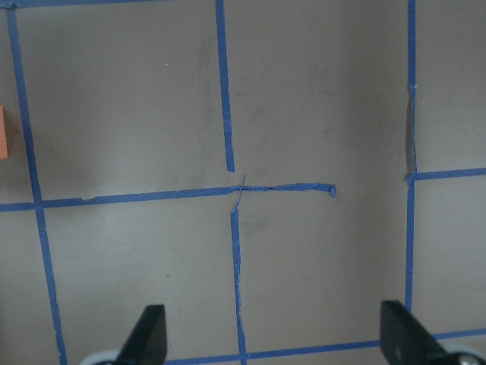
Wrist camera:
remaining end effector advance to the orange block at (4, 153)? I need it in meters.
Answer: 0.270 meters more.
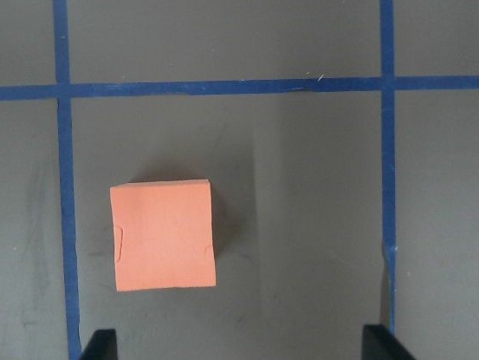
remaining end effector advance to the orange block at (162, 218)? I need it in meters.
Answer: 0.081 meters more.
